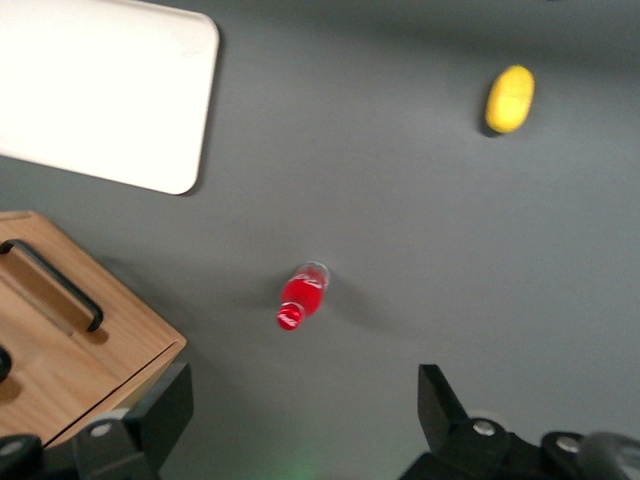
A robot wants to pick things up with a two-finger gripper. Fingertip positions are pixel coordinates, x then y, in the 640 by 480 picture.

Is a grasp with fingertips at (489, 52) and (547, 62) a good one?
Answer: No

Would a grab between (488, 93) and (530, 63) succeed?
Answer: No

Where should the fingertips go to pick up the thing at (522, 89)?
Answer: [[473, 99], [537, 104]]

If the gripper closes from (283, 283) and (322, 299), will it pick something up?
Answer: No

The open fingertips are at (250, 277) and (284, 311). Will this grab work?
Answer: No

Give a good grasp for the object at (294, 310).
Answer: [[274, 301], [312, 319]]

